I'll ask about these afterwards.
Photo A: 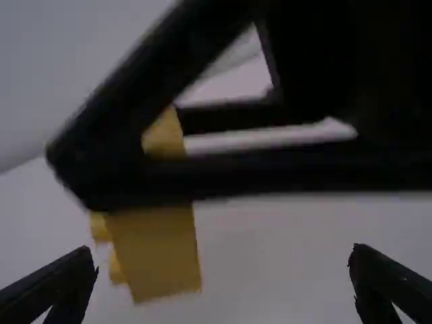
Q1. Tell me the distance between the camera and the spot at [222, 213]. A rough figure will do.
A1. 33 centimetres

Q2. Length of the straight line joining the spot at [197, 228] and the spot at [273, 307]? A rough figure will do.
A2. 12 centimetres

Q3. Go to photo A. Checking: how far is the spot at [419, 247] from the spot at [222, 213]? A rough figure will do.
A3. 24 centimetres

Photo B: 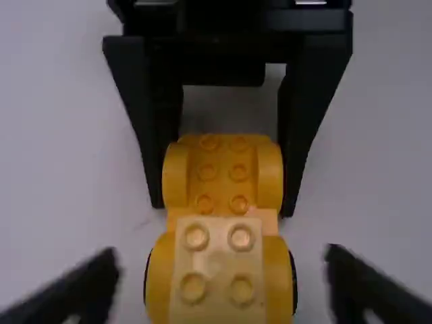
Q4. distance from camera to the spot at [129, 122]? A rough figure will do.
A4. 17 centimetres

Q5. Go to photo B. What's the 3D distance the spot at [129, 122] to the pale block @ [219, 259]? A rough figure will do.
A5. 12 centimetres

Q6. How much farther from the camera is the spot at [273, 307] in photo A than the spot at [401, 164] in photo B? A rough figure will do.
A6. 11 centimetres

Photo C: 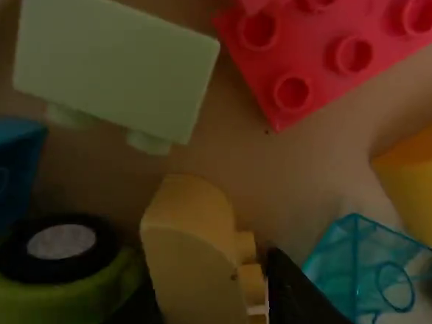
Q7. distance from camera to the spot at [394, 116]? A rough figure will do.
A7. 8 centimetres

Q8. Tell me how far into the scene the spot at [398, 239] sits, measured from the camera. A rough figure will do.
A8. 9 centimetres

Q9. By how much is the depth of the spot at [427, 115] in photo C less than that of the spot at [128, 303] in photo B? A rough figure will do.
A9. 4 centimetres

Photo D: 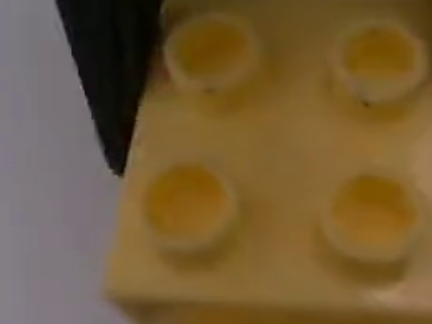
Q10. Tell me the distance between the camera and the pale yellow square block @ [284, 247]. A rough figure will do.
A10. 6 centimetres

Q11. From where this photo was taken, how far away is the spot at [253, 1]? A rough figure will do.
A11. 8 centimetres

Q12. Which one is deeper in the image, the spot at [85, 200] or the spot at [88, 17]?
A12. the spot at [85, 200]

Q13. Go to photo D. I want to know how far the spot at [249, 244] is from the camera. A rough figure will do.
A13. 6 centimetres

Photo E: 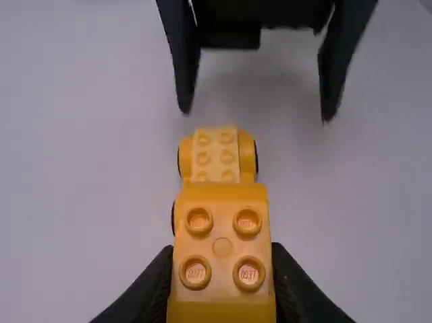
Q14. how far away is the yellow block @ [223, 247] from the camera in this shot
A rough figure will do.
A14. 9 centimetres

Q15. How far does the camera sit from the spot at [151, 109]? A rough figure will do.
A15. 27 centimetres

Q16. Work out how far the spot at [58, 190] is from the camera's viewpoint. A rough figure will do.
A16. 22 centimetres

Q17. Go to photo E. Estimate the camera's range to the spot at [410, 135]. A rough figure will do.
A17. 23 centimetres

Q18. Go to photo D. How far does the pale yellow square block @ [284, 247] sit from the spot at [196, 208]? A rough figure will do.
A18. 1 centimetre

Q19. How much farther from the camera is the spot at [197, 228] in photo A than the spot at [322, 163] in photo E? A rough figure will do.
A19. 10 centimetres

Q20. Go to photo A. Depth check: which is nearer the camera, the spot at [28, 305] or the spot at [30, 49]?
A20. the spot at [28, 305]

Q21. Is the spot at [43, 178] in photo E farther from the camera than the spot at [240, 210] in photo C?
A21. yes

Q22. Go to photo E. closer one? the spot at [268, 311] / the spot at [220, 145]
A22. the spot at [268, 311]

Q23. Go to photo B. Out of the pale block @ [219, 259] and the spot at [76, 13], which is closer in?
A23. the pale block @ [219, 259]

